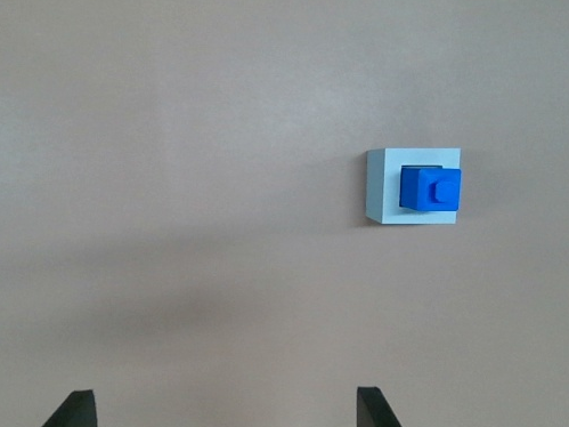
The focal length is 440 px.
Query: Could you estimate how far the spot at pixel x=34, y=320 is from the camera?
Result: Somewhere near 59.7 cm.
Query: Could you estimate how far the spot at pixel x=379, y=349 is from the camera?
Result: Somewhere near 64.3 cm.
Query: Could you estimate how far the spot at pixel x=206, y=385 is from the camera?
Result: Somewhere near 62.8 cm.
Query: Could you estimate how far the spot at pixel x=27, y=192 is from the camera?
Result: Somewhere near 57.9 cm.
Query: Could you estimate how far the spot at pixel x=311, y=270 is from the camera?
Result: Somewhere near 62.2 cm.
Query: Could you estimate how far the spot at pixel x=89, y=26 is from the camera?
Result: Somewhere near 56.4 cm.
